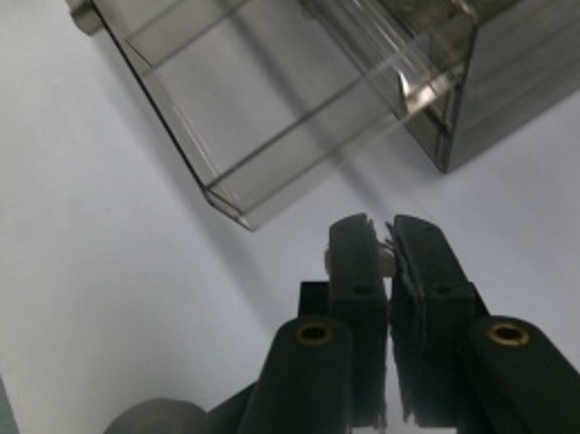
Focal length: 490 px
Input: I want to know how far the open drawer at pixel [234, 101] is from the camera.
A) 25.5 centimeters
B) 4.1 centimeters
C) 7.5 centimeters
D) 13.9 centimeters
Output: A) 25.5 centimeters
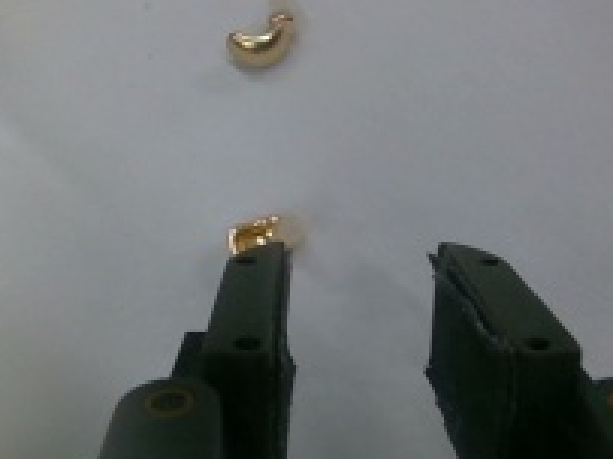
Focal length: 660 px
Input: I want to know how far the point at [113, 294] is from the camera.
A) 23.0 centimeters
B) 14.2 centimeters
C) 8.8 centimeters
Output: B) 14.2 centimeters
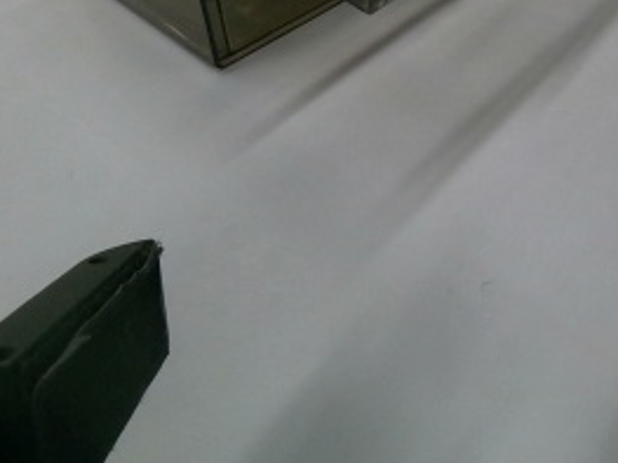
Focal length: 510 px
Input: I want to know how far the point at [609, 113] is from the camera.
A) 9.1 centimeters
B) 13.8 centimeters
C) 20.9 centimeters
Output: C) 20.9 centimeters
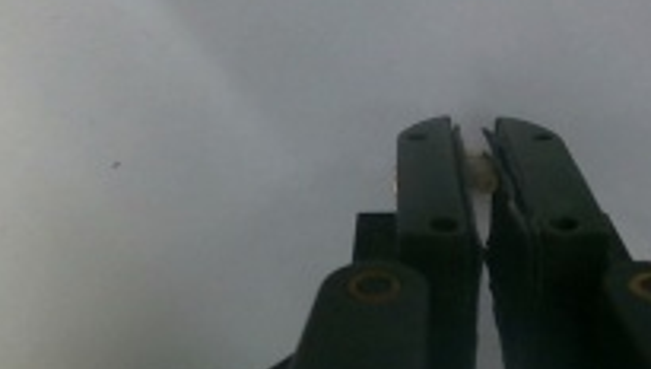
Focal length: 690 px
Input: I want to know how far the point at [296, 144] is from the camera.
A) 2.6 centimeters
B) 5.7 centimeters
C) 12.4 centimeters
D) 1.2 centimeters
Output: C) 12.4 centimeters
